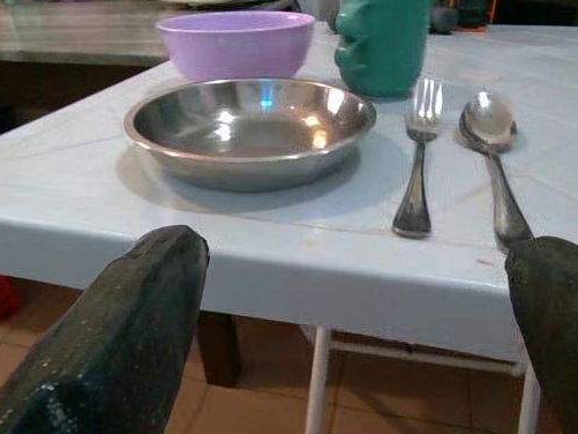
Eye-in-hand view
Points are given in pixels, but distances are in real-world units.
Straight-line distance, the point at (372, 163) to the point at (140, 80): thirty-three centimetres.
A straight line from the point at (418, 221) to the point at (177, 180) would be fourteen centimetres long.
The distance from the camera to the point at (372, 163) is twenty-nine centimetres.
The photo places the point at (418, 221) at a depth of twenty-three centimetres.
In this photo, of the point at (317, 232) and the point at (185, 174), the one closer to the camera is the point at (317, 232).
A string stretched from the point at (317, 232) to the point at (49, 378) would measure seventeen centimetres.
From the viewpoint of this photo, the point at (140, 80) is fifty-two centimetres away.
When the point at (177, 180) and the point at (49, 378) are compared by camera distance, the farther is the point at (177, 180).
